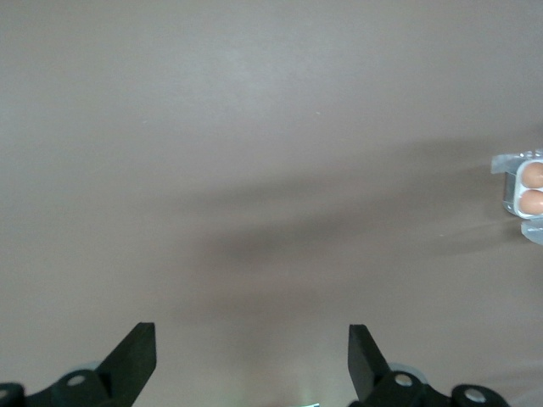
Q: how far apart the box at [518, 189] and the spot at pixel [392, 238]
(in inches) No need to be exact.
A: 9 in or so.
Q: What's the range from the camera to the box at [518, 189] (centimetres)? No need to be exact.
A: Estimated at 54 cm.
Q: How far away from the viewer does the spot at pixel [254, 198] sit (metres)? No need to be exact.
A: Somewhere near 0.56 m.
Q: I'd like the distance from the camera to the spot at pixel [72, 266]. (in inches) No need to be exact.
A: About 23 in from the camera.
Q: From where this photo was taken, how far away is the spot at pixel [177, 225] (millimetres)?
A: Maybe 568 mm.
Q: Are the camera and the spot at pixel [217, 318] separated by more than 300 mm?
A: yep
